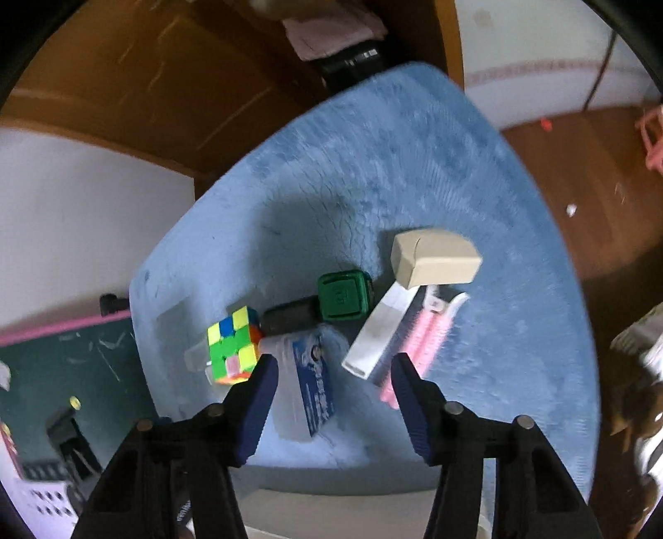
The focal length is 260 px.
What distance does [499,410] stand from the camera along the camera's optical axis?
0.545 ft

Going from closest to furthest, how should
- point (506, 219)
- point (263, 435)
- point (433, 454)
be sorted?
point (433, 454)
point (506, 219)
point (263, 435)

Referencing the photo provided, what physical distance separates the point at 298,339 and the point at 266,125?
4.336 ft

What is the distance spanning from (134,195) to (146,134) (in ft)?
1.027

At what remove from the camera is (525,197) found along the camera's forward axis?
0.157 m

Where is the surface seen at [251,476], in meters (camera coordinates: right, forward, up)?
(-0.118, 0.280, -0.259)

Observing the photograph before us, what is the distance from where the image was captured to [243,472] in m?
0.286

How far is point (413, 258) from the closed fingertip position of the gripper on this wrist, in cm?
8.2

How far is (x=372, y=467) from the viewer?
0.211 metres

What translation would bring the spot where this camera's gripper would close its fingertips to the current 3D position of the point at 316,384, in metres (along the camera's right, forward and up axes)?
(-0.017, 0.075, -0.039)

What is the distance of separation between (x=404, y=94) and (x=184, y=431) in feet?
1.002

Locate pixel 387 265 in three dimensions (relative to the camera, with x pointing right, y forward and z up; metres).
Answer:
(0.043, 0.209, 0.022)

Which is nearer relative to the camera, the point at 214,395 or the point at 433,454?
the point at 433,454

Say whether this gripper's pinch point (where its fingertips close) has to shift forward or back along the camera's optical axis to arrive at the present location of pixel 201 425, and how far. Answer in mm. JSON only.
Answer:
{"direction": "back", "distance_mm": 61}

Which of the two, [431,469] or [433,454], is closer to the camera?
[433,454]

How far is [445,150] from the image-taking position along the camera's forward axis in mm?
184

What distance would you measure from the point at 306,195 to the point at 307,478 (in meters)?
0.313

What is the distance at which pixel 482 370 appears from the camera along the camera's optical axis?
0.175 metres

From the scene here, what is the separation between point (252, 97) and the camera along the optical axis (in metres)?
0.885

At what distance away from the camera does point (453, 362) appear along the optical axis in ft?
0.608

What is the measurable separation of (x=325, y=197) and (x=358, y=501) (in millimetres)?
313

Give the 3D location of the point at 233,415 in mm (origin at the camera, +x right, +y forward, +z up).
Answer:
(-34, 74, -41)

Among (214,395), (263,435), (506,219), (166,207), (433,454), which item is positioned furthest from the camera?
(166,207)

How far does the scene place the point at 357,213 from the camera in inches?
8.64

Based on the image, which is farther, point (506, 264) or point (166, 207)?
point (166, 207)

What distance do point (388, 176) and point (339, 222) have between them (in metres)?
0.062

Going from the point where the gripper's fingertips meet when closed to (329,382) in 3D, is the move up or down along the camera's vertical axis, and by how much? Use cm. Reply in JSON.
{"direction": "down", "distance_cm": 4.6}
